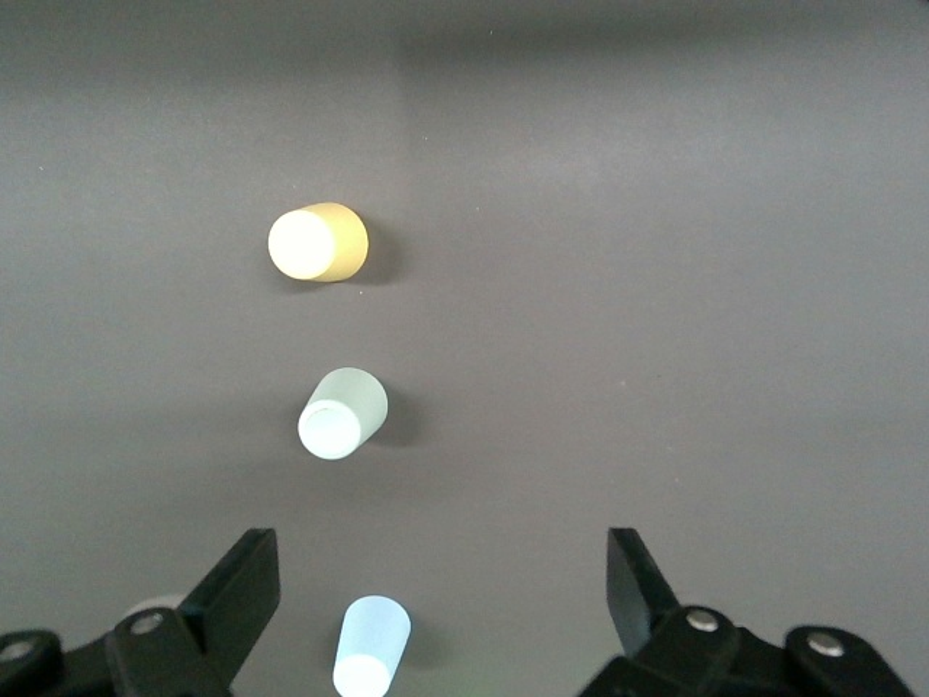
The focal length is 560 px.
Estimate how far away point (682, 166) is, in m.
0.523
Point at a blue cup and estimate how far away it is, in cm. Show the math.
Location: (372, 648)
Edge pixels: (338, 639), (401, 657)
Size in pixels = √((401 − 338)² + (657 − 639)²) = 66 px
Real size ≈ 6.8 cm
Depth = focal length × real size / size in pixels = 560 × 6.8 / 66 = 57.7 cm
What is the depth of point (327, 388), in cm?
52.8
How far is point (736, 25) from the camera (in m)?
0.497
